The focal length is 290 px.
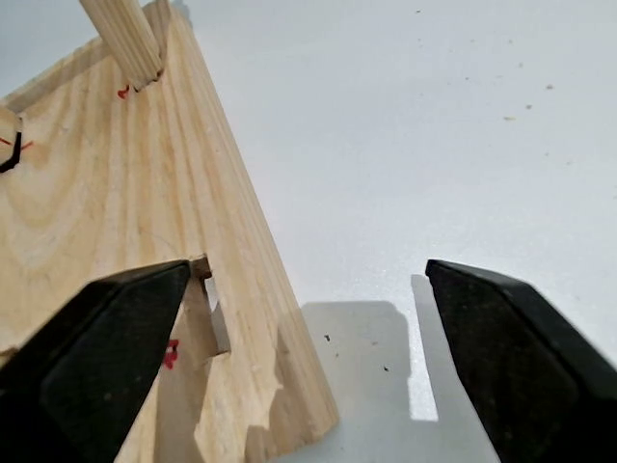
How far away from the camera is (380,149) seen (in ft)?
0.425

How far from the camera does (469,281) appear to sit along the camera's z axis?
75mm

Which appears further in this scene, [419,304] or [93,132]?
[93,132]

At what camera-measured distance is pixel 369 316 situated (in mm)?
109

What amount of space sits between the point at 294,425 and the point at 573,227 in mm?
115

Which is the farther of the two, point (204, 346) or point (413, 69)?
point (413, 69)

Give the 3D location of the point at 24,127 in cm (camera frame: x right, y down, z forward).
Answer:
(-16.1, -6.9, 16.4)

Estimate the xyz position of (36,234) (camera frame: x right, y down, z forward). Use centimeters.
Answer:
(-12.4, -0.6, 13.3)

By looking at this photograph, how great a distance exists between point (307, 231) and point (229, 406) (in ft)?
0.231

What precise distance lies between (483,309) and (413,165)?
0.073m

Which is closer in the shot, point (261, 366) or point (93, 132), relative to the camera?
point (261, 366)

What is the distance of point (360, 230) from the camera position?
120 mm

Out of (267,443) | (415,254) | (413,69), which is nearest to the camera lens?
(267,443)

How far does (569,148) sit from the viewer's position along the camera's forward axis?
0.110 metres

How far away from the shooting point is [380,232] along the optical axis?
11.8 cm

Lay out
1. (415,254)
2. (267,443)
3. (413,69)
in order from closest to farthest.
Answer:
(267,443), (415,254), (413,69)

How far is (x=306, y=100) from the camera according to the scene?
0.149m

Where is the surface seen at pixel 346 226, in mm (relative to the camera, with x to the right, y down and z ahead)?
(16, -9, 122)

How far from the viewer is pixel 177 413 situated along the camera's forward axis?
0.308 feet

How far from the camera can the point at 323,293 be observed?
0.379ft

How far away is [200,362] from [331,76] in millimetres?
144

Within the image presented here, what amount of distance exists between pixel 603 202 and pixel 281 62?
158 mm

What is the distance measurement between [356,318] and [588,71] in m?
0.138
